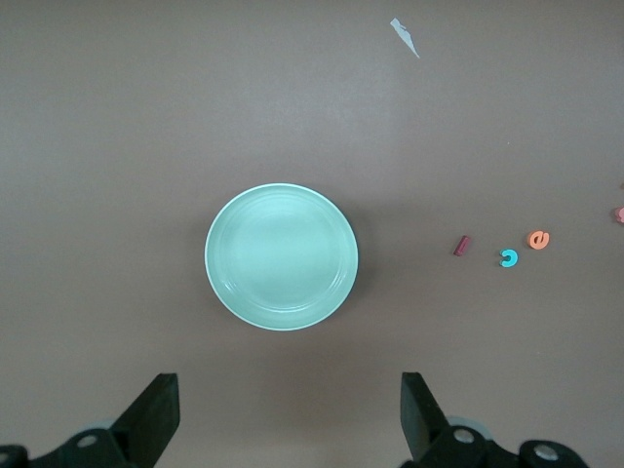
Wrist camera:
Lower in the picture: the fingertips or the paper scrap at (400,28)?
The fingertips.
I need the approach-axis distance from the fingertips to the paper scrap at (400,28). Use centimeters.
31.6 cm.
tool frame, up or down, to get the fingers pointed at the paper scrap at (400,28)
Up.
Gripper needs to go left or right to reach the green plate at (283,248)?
Left.
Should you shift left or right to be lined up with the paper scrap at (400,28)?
Right.
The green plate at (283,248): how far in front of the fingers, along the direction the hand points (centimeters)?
34.4 cm.
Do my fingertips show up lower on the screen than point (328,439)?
No.
